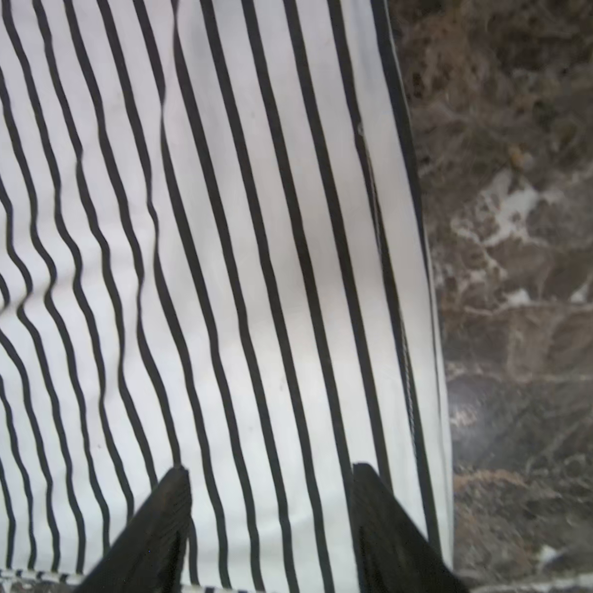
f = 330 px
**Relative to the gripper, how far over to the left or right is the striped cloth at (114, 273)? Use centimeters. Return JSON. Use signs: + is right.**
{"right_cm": -8.3}

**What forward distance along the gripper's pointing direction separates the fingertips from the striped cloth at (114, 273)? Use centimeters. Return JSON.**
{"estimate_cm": 10.6}

